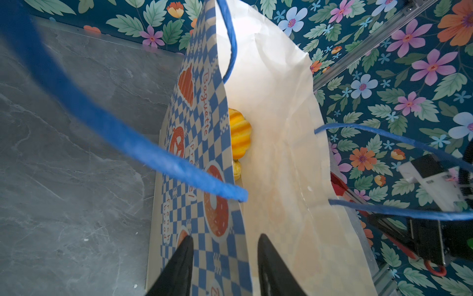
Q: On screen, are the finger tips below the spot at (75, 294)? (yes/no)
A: No.
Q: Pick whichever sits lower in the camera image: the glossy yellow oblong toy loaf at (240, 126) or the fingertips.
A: In the camera image, the fingertips appear lower than the glossy yellow oblong toy loaf at (240, 126).
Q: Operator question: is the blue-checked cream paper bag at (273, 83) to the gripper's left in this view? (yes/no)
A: no
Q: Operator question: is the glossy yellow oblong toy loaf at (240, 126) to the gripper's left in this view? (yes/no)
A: no
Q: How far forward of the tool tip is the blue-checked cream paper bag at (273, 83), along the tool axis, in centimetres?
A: The along-axis distance from the fingertips to the blue-checked cream paper bag at (273, 83) works out to 19.8 centimetres.
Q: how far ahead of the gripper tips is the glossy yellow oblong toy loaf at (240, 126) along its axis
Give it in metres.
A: In the pointing direction, the distance still to close between the jaws and the glossy yellow oblong toy loaf at (240, 126) is 0.222 metres.
